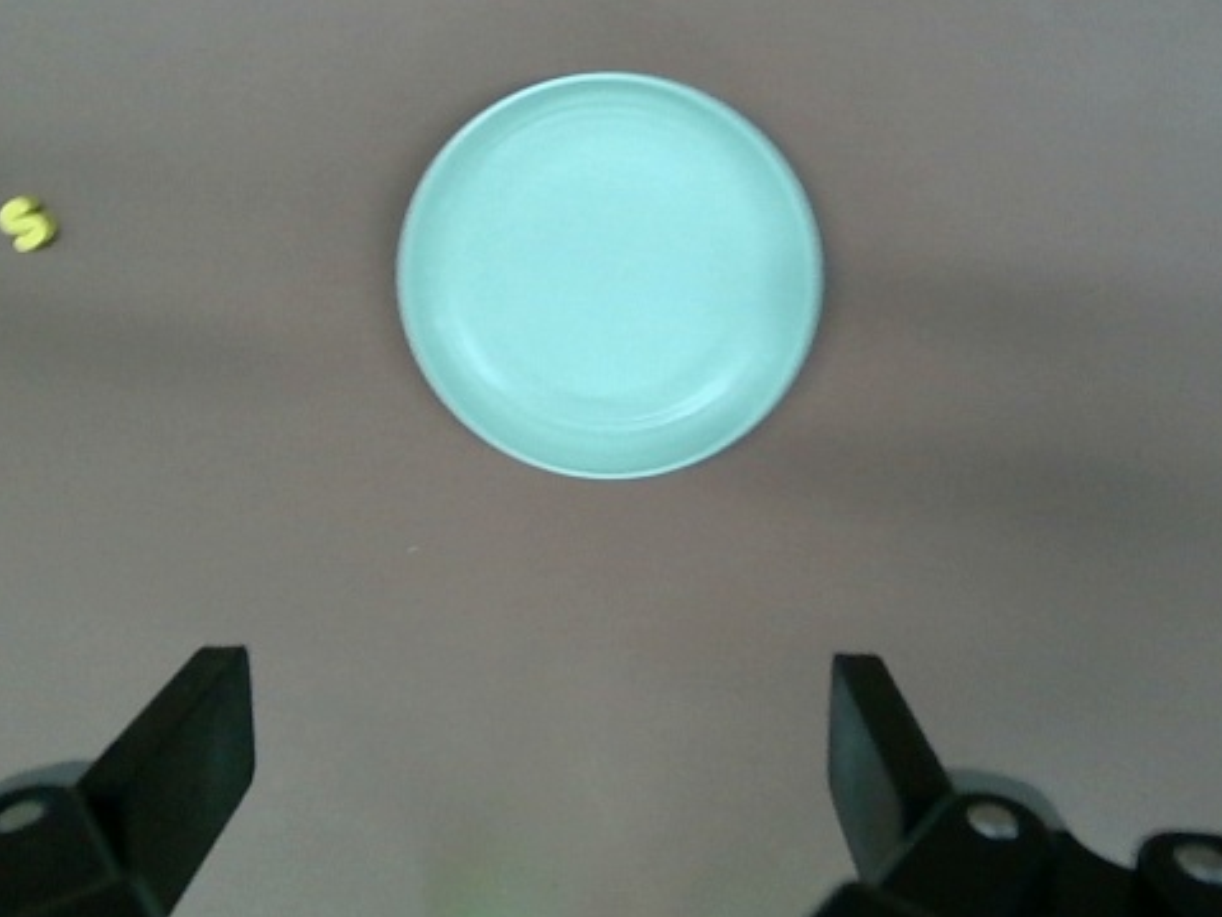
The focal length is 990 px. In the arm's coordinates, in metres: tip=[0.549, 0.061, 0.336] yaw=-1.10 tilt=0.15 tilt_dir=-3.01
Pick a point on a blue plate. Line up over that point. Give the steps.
Blue plate: pixel (612, 261)
Spot straight below the gripper: (618, 267)
Offset right in the image ~ -0.003 m
Offset up in the image ~ 0.004 m
Image right, in the arm's axes = (cos(yaw), sin(yaw)) = (cos(-1.10), sin(-1.10)) = (0.454, -0.891)
Image up, in the arm's axes = (-sin(yaw), cos(yaw)) = (0.891, 0.454)
Move = offset right * image right + offset up * image up = -0.003 * (0.454, -0.891) + 0.004 * (0.891, 0.454) = (0.002, 0.004) m
New position = tip + move = (0.549, 0.061) + (0.002, 0.004) = (0.551, 0.065) m
Length of the move = sqrt(0.002**2 + 0.004**2) = 0.004 m
Lined up already (within 0.02 m)? 0.004 < 0.02, so yes
